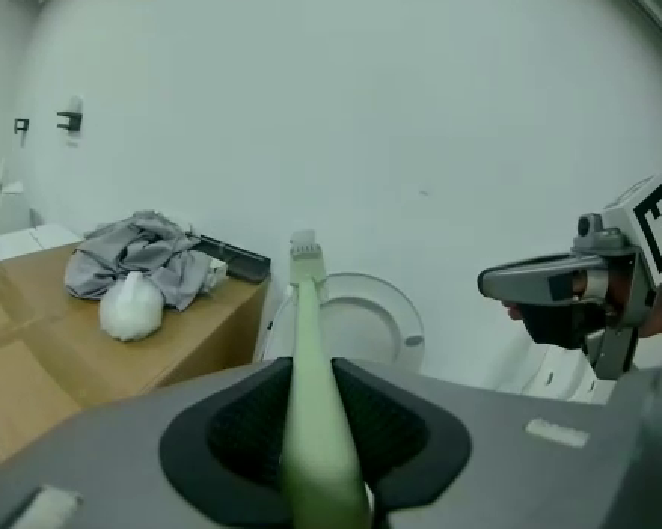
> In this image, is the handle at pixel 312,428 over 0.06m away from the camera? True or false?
True
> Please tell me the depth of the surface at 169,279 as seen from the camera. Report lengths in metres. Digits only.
0.417
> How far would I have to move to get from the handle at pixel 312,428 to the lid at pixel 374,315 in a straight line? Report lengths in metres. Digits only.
0.432
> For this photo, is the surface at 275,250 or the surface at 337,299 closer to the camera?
surface at 337,299
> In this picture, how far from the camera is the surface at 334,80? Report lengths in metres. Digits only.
0.554
